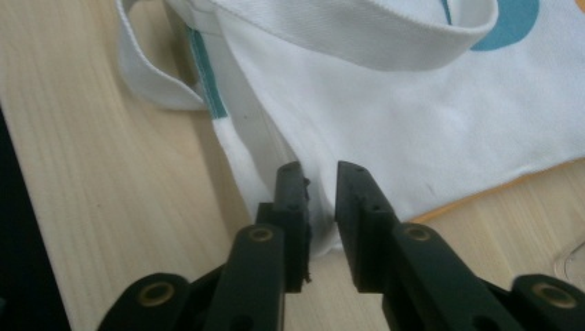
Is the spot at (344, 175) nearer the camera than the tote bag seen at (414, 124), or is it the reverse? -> It's the spot at (344, 175).
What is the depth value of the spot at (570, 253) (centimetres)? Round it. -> It's about 17 cm away.
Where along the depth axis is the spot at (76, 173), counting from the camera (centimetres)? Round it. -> The depth is 12 cm.
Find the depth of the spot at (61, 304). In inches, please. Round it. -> It's about 4 in away.
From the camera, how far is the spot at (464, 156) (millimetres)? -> Roughly 165 mm.
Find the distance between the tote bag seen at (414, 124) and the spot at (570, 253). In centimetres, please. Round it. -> I get 12 cm.
